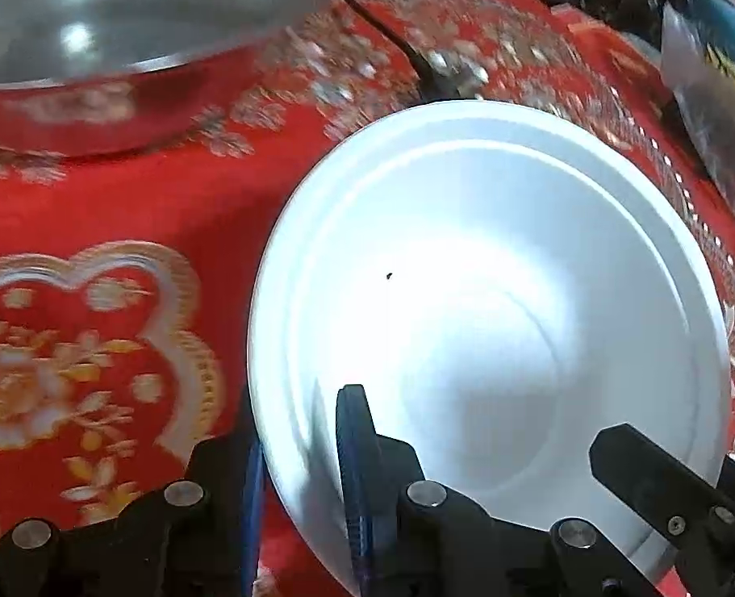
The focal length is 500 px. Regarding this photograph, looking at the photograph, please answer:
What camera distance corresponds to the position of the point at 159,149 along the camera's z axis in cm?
24.2

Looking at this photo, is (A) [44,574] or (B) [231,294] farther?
(B) [231,294]

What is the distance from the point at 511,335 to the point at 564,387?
29 millimetres

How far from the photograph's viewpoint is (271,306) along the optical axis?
112mm

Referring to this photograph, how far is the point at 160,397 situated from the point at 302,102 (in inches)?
7.79

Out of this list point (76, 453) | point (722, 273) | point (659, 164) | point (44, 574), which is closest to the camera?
point (44, 574)

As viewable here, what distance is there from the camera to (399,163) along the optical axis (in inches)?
5.86

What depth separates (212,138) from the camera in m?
0.255

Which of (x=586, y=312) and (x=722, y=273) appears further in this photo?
(x=722, y=273)

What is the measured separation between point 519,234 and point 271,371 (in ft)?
0.366

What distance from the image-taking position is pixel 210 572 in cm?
6.5

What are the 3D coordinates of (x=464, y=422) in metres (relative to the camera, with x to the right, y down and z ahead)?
(0.034, 0.043, 0.167)

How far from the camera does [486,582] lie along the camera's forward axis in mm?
63

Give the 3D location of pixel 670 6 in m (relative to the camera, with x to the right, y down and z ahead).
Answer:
(0.368, -0.329, 0.427)

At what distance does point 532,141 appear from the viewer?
0.523 feet

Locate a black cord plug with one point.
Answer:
(444,78)

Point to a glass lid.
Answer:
[97,22]

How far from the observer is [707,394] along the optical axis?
13.7cm

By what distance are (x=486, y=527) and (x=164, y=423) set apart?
5.59 inches
